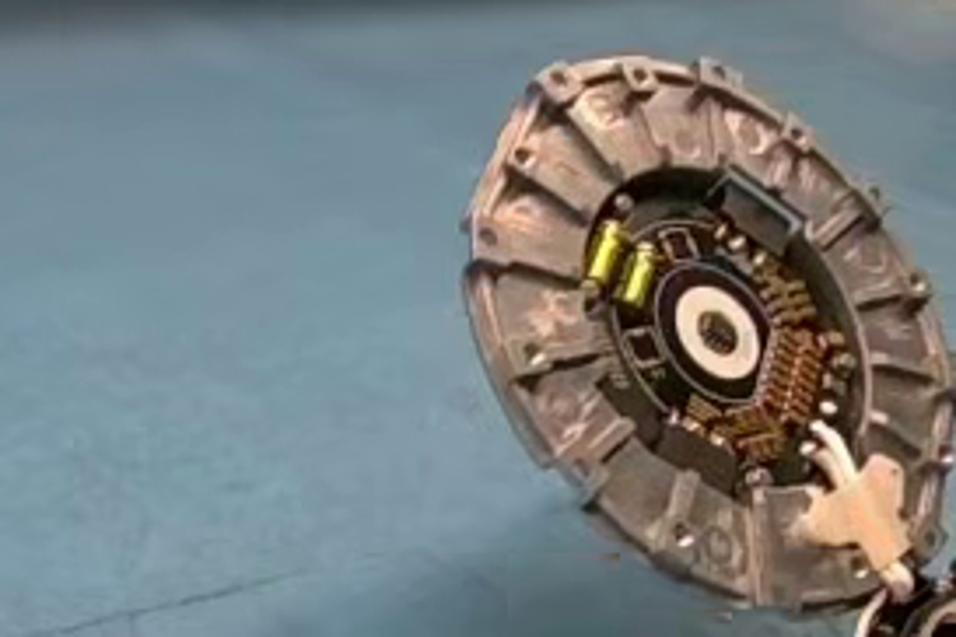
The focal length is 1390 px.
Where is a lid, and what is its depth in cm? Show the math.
Position in the image: (705, 323)
Endpoints: (497, 145), (941, 530)
Span in the image = sqrt((941 - 497)**2 + (530 - 145)**2) = 588 px
Physical span ~ 8.9 cm
Depth = focal length * physical span / span in the image = 1390 * 8.9 / 588 = 21.0 cm
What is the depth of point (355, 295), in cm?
34.4
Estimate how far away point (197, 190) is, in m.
0.39
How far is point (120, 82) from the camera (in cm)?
46.2
